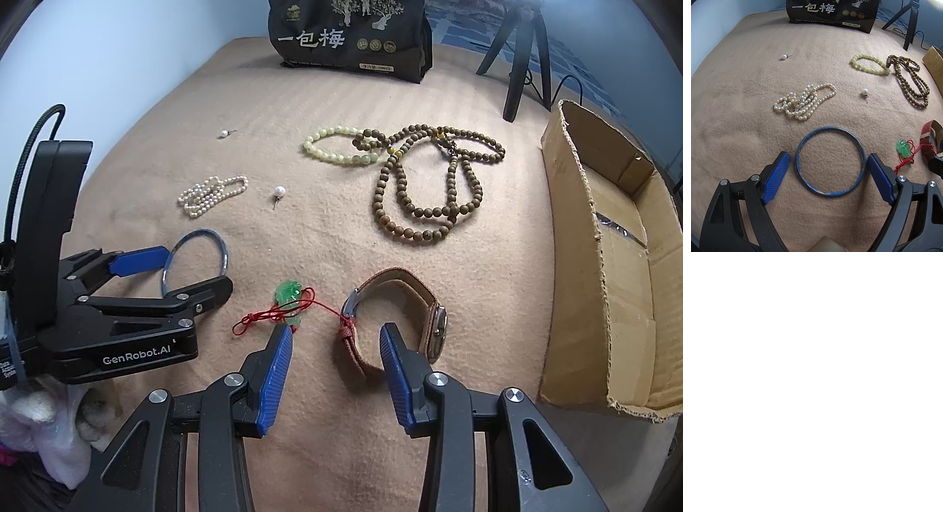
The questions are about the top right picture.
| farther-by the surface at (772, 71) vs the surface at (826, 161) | 4.2 centimeters |
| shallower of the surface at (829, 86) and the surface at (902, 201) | the surface at (902, 201) |
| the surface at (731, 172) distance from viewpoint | 10.2 centimeters |
